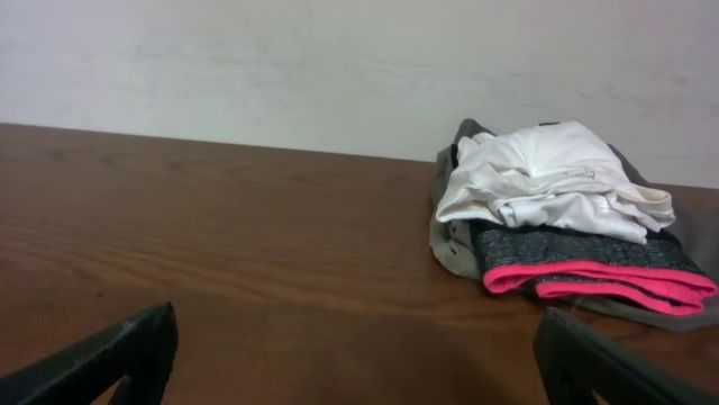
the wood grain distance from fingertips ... 33.1 centimeters
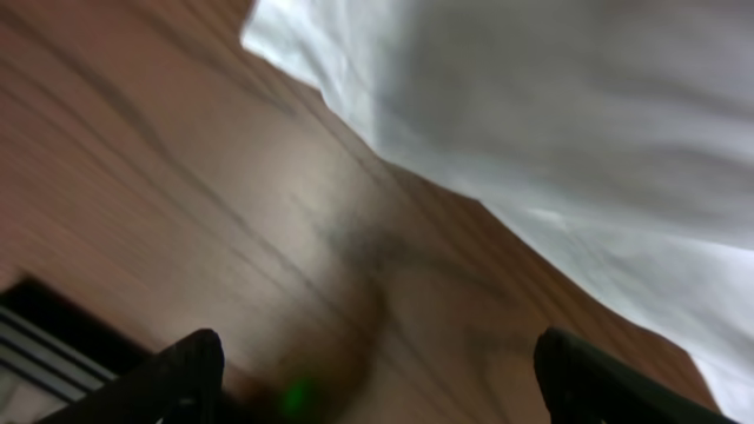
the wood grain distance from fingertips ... 15.2 centimeters
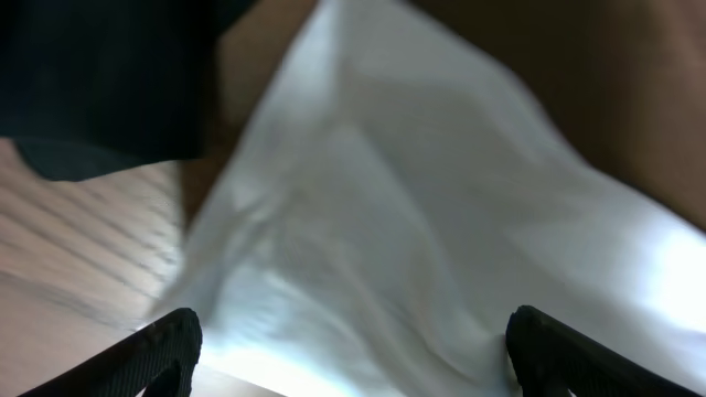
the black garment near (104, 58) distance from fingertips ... 8.6 centimeters
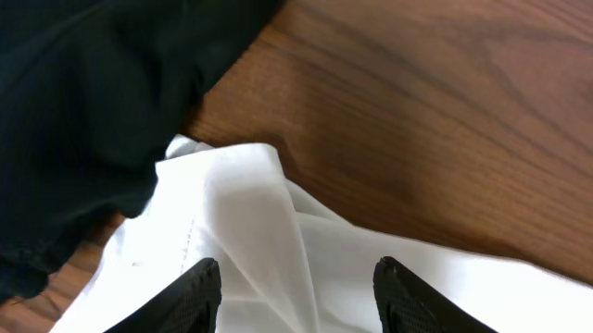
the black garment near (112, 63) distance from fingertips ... 11.1 centimeters
